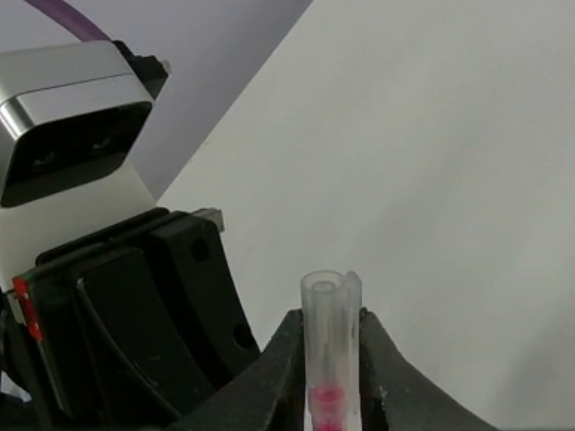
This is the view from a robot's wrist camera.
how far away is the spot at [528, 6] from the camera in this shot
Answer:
Measured from the camera, the spot at [528, 6] is 46 centimeters away.
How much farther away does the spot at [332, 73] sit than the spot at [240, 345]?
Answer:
The front-to-back separation from the spot at [240, 345] back to the spot at [332, 73] is 38 centimeters.
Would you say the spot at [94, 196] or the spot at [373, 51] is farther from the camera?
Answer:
Comparing the spot at [94, 196] with the spot at [373, 51], the object at greater depth is the spot at [373, 51].
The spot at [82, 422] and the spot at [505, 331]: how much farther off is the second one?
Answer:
Compared with the spot at [82, 422], the spot at [505, 331] is farther from the lens by 18 centimeters.
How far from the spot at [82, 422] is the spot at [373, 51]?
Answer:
The straight-line distance between the spot at [373, 51] and the spot at [82, 422] is 45 centimeters.
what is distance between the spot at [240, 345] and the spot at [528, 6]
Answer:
The distance separating the spot at [240, 345] and the spot at [528, 6] is roughly 40 centimeters.
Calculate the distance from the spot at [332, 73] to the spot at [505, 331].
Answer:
From the spot at [332, 73] to the spot at [505, 331] it is 32 centimeters.
